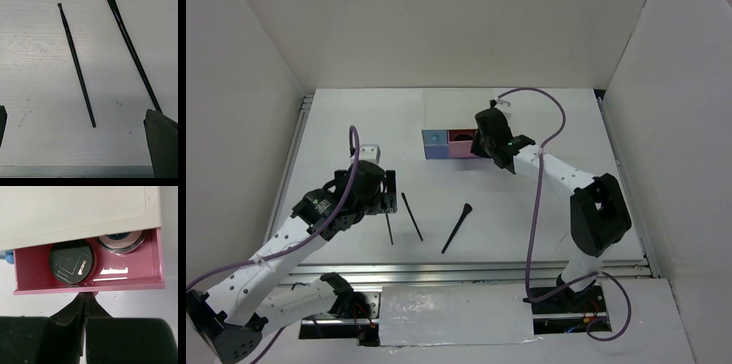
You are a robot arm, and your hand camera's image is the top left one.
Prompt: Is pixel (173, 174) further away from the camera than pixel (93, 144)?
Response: No

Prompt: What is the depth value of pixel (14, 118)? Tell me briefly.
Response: The distance from the camera to pixel (14, 118) is 33.8 cm.

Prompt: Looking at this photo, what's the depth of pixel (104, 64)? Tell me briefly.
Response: The depth of pixel (104, 64) is 33.2 cm.

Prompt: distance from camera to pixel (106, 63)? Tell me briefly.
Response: Seen from the camera, pixel (106, 63) lies at a depth of 33.2 cm.

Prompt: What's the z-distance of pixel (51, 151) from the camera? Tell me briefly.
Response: In this image, the depth of pixel (51, 151) is roughly 34.3 cm.

